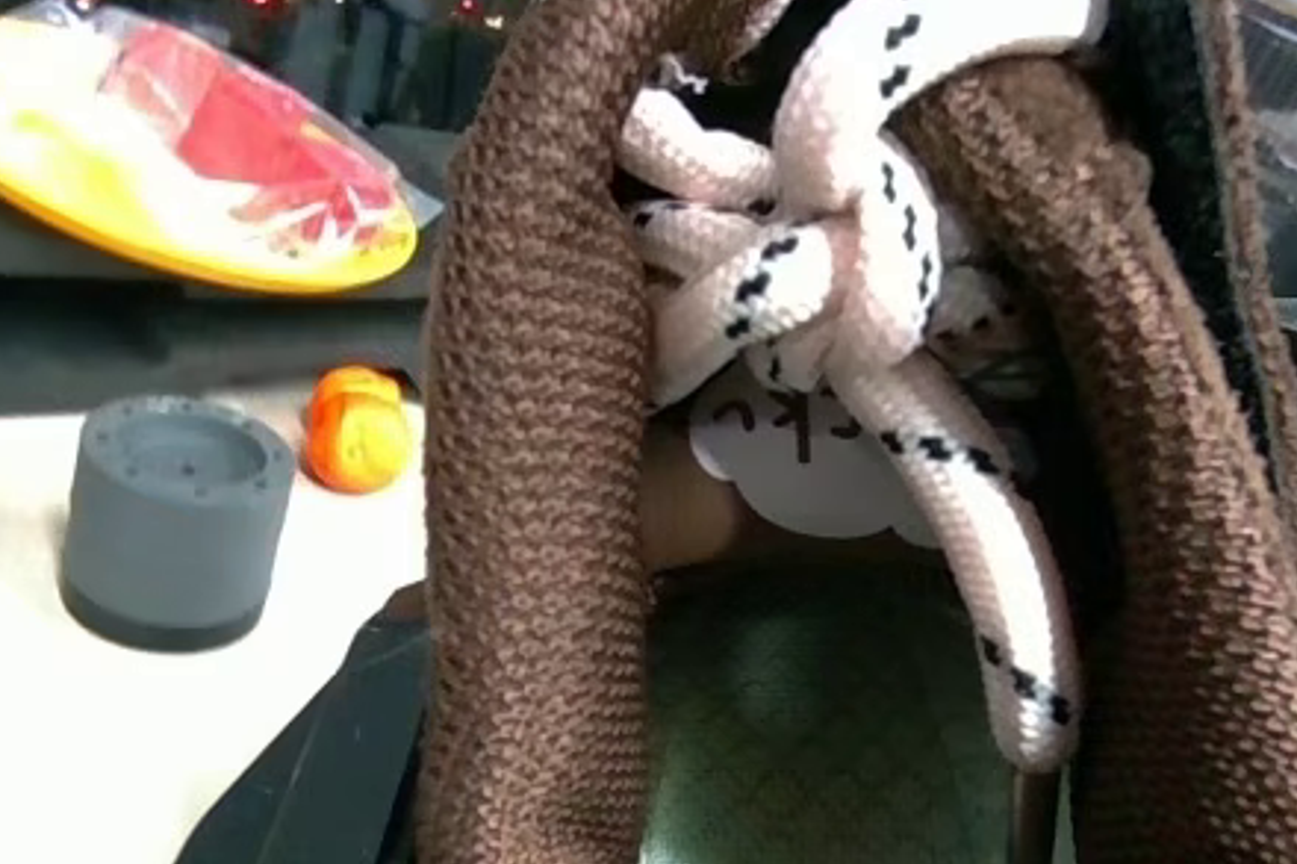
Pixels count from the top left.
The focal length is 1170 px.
Input: will need to grip the grey cylinder at pixel (178, 482), how wide is it
In cm, please.
Output: 5.9 centimetres
